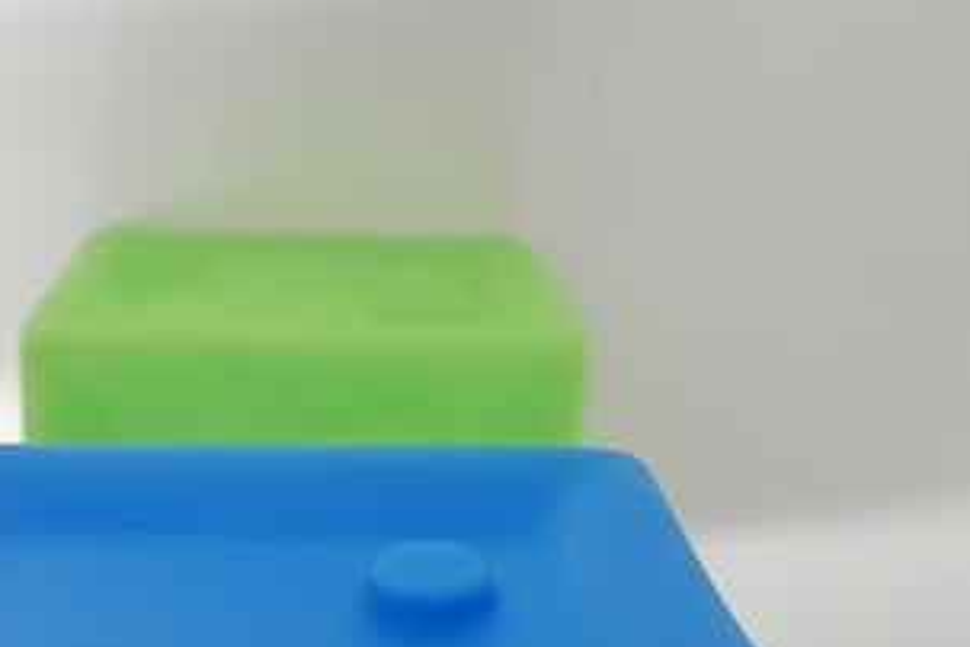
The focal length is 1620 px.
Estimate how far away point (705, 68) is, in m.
0.194
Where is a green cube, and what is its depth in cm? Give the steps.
Pixel: (171, 337)
Opposite edges: (24, 335), (584, 339)
Size in the image = √((584 − 24)² + (339 − 335)²) = 560 px
Real size ≈ 5.3 cm
Depth = focal length × real size / size in the image = 1620 × 5.3 / 560 = 15.3 cm
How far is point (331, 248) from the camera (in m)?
0.196
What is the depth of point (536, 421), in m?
0.153
